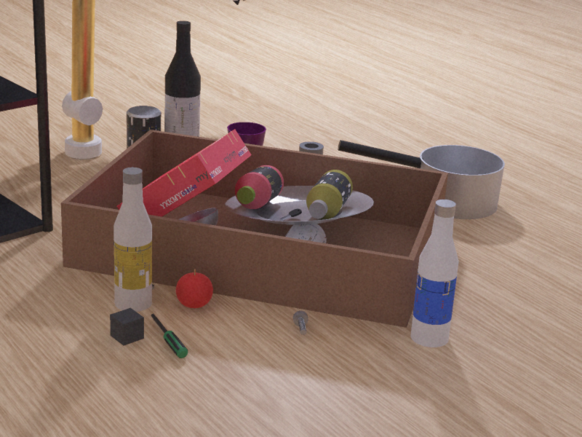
The photo places the block at (126, 326) at a depth of 165cm.
Ranking the point at (116, 57) and the point at (362, 247) by depth, the farther comes out as the point at (116, 57).
In this image, the depth of the bottle at (182, 87) is roughly 229cm.
The point at (453, 265) lies at roughly 166cm from the camera.
Comparing the point at (107, 14) with the point at (277, 231), the object at greater depth is the point at (107, 14).
From the viewpoint of this photo, the point at (205, 50) is 320cm away.
The distance from the camera to the point at (443, 114) comes out to 277cm.
